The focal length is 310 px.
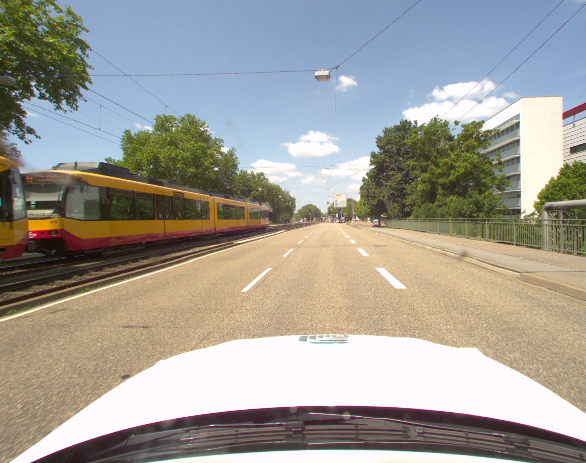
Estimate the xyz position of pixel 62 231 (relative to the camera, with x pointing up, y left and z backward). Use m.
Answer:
(0.03, 8.48, -12.34)

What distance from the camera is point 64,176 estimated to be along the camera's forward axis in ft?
42.3

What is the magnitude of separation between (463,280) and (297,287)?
4.00 metres

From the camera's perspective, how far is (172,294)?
6640mm

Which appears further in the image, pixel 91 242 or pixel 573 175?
pixel 573 175

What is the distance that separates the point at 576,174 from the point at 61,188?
47.4m

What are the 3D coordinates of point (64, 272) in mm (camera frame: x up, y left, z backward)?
(-1262, 7161, -10572)

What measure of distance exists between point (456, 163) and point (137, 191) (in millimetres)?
29497

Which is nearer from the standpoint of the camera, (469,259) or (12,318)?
(12,318)

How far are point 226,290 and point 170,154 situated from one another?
39791mm

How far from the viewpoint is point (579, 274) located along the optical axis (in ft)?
21.5

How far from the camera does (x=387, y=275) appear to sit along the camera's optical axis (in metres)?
7.97

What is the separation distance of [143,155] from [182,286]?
1563 inches

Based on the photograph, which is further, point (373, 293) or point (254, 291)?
point (254, 291)

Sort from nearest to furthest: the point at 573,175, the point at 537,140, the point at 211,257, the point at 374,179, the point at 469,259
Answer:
the point at 469,259 < the point at 211,257 < the point at 573,175 < the point at 374,179 < the point at 537,140

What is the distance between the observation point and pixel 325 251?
46.9 feet

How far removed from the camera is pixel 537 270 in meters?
7.29

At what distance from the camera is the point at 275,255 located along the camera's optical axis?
13.3 meters

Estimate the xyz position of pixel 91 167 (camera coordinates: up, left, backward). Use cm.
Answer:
(280, 881, -1444)

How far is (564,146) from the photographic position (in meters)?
54.1

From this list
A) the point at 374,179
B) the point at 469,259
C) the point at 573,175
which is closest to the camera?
the point at 469,259

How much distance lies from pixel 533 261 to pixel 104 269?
539 inches

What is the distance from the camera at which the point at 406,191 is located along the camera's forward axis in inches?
1625
